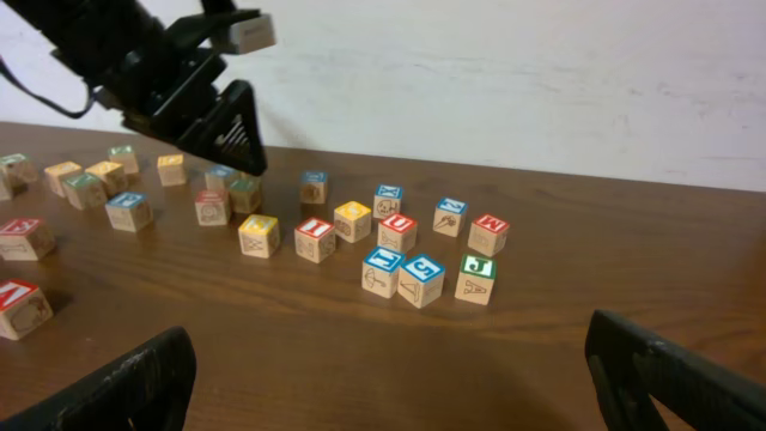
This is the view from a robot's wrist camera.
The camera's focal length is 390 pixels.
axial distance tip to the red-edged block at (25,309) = 162 millimetres
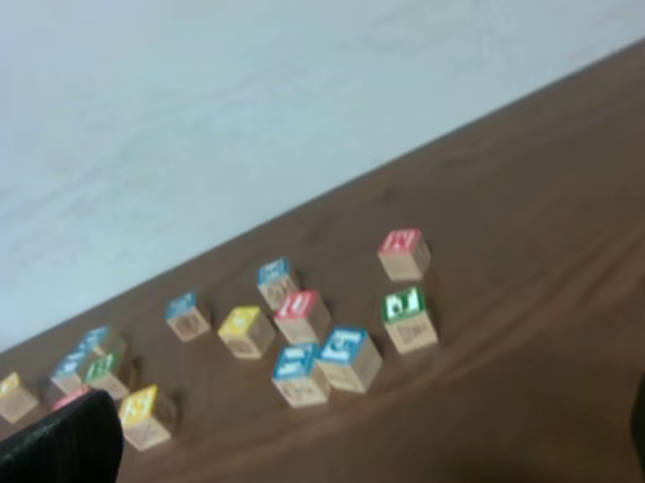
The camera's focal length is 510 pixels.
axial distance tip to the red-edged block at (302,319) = 258 millimetres
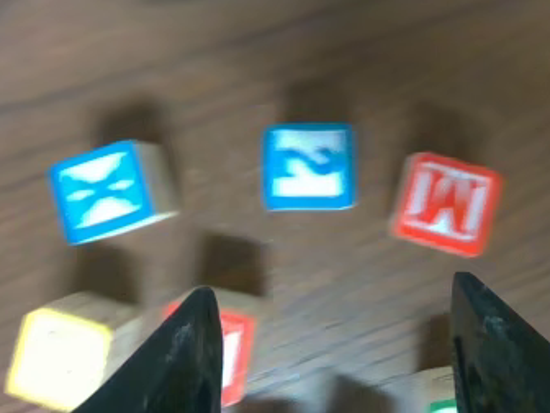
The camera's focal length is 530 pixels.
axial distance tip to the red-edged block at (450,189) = 88 millimetres
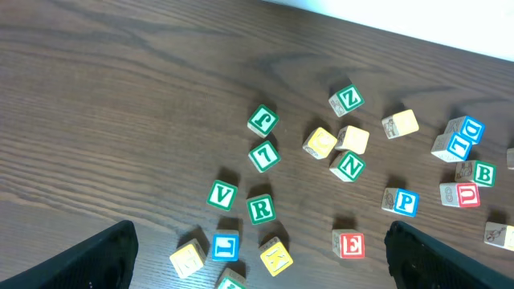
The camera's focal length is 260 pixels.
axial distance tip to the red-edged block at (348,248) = 161 millimetres
